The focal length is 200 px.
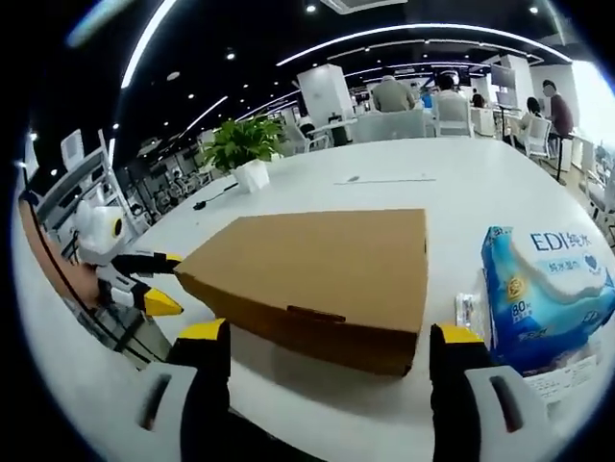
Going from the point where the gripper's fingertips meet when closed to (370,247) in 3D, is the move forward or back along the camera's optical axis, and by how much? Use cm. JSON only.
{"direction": "forward", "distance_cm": 3.5}

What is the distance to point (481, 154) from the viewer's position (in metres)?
0.549

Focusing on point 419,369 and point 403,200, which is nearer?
point 419,369

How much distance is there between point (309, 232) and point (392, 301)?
0.408 feet

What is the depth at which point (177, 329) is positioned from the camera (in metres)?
0.271

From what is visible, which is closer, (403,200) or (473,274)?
(473,274)

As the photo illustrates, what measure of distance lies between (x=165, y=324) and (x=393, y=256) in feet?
1.406

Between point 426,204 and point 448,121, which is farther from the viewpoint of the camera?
point 448,121

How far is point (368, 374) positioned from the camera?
0.536 feet

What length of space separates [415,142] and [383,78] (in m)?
2.010

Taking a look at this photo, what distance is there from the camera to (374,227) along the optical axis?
0.627 feet

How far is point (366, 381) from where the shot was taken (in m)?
0.158

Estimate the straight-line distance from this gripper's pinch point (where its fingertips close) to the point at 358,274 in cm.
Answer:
3.3

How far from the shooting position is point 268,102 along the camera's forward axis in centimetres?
566.0

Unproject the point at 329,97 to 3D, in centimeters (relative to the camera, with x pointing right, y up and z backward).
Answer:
(14.0, 370.5, -452.4)

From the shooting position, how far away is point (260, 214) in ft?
1.918

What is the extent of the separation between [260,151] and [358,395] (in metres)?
0.814

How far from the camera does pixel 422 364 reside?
0.503 ft

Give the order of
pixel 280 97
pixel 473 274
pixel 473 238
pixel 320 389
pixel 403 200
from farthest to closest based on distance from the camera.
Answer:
pixel 280 97, pixel 403 200, pixel 473 238, pixel 473 274, pixel 320 389

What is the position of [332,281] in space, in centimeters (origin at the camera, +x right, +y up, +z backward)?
(0.6, -3.2, -13.9)

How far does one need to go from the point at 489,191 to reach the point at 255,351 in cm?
55.5

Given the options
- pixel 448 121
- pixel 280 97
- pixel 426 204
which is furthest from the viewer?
pixel 280 97

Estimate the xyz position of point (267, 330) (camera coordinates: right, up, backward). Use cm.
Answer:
(-5.5, -9.2, -17.7)

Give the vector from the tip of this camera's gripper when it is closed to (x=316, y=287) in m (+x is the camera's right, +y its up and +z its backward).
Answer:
(-0.016, 0.020, -0.010)

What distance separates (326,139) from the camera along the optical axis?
9.019 feet

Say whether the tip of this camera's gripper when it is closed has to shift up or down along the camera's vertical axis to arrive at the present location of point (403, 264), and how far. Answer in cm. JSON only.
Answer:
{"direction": "up", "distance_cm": 3.5}

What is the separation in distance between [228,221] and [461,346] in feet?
2.236
